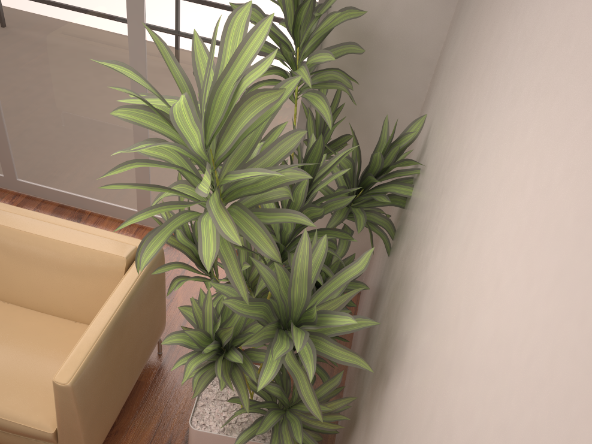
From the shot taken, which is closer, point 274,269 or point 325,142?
point 274,269

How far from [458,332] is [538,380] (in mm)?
397

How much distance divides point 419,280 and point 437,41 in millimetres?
1600

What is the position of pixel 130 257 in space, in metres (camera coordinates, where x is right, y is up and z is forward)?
(-0.76, -0.17, 2.41)

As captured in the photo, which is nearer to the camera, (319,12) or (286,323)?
(286,323)

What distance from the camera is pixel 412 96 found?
9.59 feet

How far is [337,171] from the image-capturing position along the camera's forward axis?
2.53m

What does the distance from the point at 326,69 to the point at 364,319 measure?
115 centimetres

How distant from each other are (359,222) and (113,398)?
53.4 inches

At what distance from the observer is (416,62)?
2.82 m

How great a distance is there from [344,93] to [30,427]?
7.39 feet

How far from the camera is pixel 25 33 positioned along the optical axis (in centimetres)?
318

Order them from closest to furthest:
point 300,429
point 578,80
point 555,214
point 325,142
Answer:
point 555,214 → point 578,80 → point 300,429 → point 325,142

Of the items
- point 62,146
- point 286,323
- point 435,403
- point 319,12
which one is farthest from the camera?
point 62,146

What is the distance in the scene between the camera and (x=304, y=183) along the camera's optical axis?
192 cm

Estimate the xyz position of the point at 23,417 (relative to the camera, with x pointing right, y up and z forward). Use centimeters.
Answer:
(-113, -81, 212)

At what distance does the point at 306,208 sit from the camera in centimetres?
203

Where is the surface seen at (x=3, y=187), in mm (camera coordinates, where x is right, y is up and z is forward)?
(-2155, 253, 3911)

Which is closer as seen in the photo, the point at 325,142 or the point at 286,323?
the point at 286,323

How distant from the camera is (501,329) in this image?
0.81m

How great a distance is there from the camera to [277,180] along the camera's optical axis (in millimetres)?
1593

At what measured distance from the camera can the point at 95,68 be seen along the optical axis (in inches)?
126

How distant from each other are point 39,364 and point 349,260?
1540 mm
